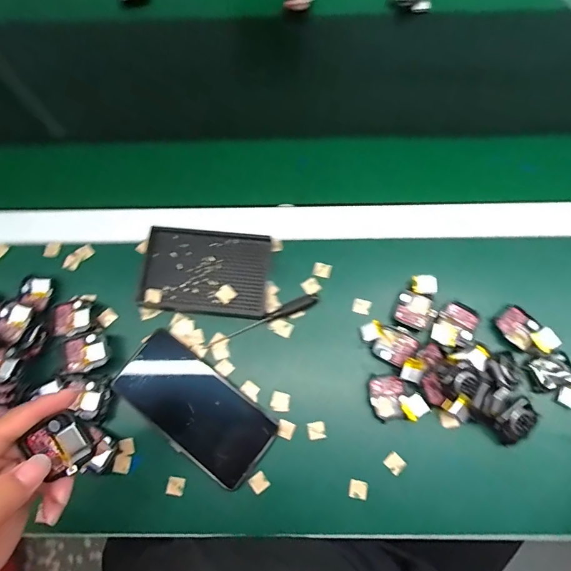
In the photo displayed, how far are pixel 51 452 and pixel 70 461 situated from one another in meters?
0.013

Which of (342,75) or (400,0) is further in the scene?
(342,75)

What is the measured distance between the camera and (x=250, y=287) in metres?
0.422

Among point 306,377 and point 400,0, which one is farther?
point 400,0

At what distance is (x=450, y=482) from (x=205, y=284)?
0.314 metres

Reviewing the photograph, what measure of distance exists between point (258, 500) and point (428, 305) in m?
0.260

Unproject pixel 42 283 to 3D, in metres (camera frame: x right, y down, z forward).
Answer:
(-0.271, -0.002, 0.434)

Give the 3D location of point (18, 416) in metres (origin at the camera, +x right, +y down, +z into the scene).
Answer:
(-0.166, 0.081, 0.242)

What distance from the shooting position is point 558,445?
379mm

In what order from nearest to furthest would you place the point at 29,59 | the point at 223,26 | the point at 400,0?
the point at 400,0
the point at 223,26
the point at 29,59

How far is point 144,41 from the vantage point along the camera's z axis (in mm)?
587

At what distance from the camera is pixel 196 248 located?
0.432m

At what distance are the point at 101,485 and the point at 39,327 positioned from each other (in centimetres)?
17.2

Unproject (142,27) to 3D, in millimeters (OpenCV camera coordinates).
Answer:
(-214, -385, 580)

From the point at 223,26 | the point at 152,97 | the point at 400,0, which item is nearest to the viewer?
the point at 400,0

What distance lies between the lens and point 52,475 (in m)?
0.250

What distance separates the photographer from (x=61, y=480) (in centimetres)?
25.3

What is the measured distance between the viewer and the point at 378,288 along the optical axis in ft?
1.389

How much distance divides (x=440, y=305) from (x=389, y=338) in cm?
7.0

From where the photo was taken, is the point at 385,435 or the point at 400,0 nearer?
the point at 385,435

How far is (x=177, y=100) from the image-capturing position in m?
0.689

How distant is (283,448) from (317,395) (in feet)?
0.202

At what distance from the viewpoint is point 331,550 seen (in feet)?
1.175
